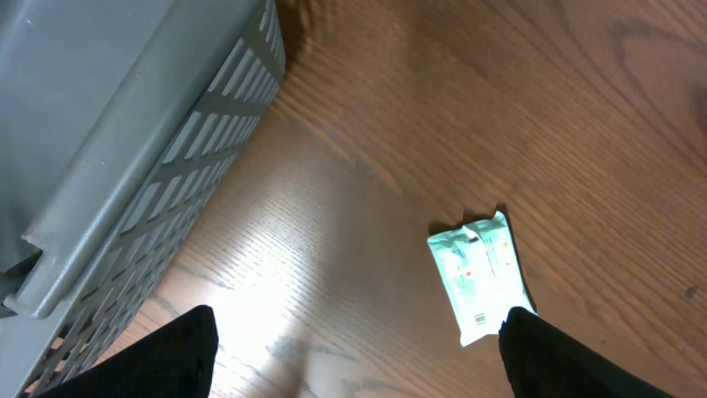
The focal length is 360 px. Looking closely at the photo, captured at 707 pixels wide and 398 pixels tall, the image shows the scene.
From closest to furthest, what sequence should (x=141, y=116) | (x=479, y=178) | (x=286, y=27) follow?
(x=141, y=116) → (x=286, y=27) → (x=479, y=178)

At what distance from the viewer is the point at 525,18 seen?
1.159ft

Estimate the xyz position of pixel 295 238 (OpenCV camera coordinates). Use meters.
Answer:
(-0.064, 0.041, 0.382)

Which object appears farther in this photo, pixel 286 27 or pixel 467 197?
pixel 467 197

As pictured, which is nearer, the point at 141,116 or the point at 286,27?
the point at 141,116

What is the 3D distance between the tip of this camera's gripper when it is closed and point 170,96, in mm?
88

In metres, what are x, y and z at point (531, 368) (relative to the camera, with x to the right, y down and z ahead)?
(0.040, 0.038, 0.080)

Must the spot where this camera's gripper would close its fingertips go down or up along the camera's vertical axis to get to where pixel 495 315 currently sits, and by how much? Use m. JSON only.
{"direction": "down", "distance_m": 0.090}

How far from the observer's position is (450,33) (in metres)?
0.354

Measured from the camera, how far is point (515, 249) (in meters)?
0.388

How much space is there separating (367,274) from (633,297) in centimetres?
30.2

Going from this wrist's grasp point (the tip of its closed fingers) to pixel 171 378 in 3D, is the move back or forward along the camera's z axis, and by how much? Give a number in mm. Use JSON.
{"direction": "back", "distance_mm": 17}

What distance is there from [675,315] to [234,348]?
0.500 m

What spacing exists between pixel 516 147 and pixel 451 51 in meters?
0.119

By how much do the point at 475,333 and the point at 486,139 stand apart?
20.8 cm

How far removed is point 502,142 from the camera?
37.1cm

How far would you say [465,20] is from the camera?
35.3 cm

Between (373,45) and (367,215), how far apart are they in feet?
0.559

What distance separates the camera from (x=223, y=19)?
0.112 metres

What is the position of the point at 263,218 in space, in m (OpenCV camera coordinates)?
(-0.097, 0.020, 0.378)

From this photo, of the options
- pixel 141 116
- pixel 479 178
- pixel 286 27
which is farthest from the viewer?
pixel 479 178

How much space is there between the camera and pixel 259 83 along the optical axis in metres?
0.237

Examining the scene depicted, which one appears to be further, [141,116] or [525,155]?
[525,155]

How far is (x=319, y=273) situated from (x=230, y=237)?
10.3cm

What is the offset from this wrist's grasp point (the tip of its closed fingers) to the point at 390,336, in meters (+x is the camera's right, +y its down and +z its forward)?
(0.039, 0.120, 0.305)

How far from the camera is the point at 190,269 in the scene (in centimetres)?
38.5

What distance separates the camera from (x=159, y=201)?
0.181 metres
